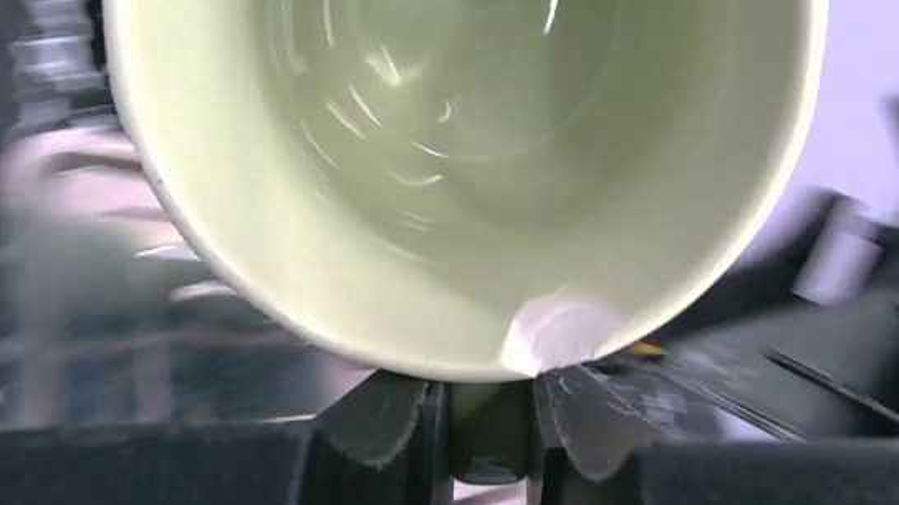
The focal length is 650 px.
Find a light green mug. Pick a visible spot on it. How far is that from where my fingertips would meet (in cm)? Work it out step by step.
Where the fingertips would meet: pixel (495, 325), depth ~ 14.9 cm
Light green mug: pixel (452, 90), depth ~ 13.9 cm
Ahead = object depth - fingertip depth = 13.9 - 14.9 = -1.0 cm
Right of the fingertips ~ -0.9 cm
Down from the fingertips ~ -5.2 cm
Straight-line distance = sqrt(ahead**2 + right**2 + down**2) = sqrt((-1.0)**2 + (-0.9)**2 + (-5.2)**2) = 5.4 cm
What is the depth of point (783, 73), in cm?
9.6
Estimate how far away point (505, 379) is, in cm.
10.0
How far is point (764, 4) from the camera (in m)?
0.10
